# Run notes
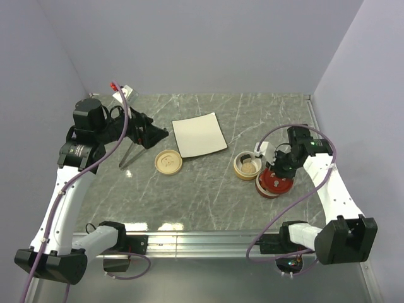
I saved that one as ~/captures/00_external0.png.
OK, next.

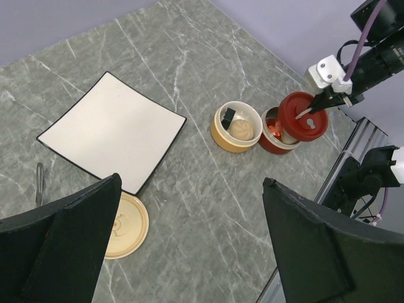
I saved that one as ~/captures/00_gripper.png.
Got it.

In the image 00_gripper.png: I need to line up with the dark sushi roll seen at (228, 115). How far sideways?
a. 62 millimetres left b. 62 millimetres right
b
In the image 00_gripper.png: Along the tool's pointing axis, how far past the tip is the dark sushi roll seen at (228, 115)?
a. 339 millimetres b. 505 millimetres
a
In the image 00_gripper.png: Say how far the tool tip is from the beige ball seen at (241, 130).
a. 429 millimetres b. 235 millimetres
a
